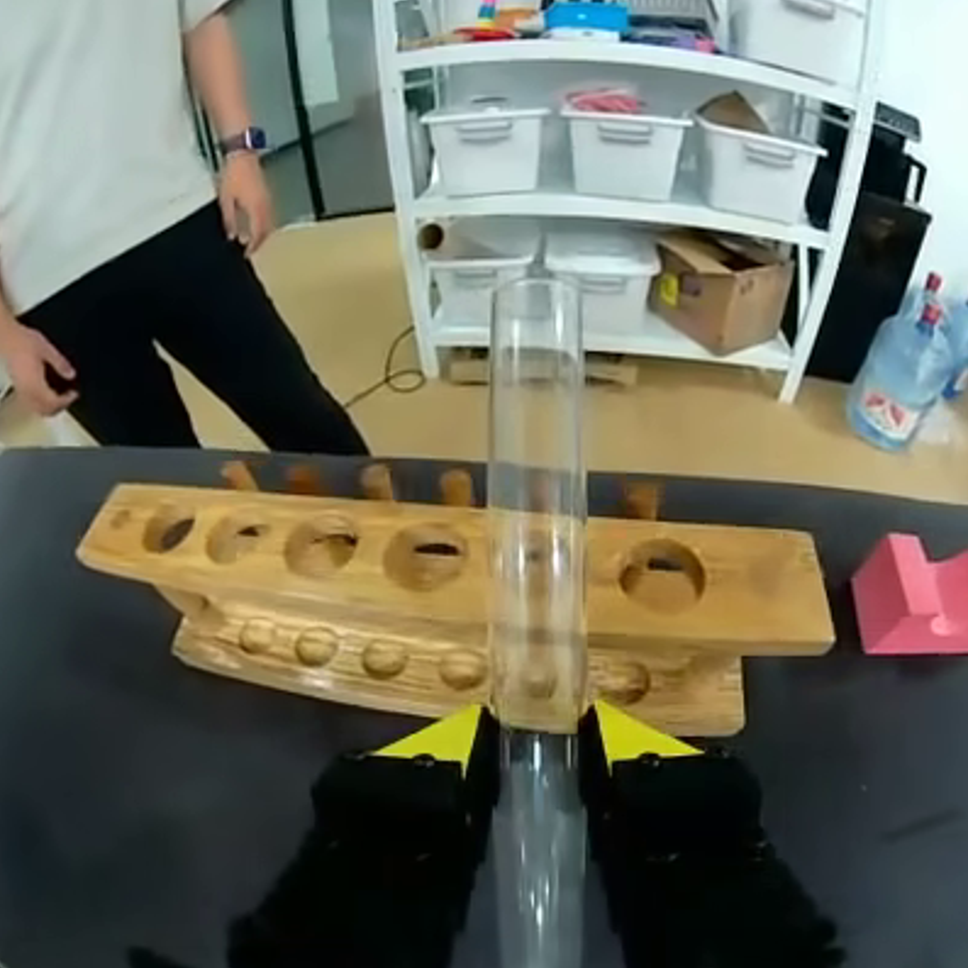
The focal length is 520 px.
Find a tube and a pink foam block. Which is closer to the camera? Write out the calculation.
Tube: pixel (535, 491), depth ~ 10.9 cm
Pink foam block: pixel (915, 605), depth ~ 17.1 cm
Depths: 10.9 < 17.1
Answer: tube
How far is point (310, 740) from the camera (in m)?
0.174
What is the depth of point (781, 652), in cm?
11.7
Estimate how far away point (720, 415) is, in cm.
144.3
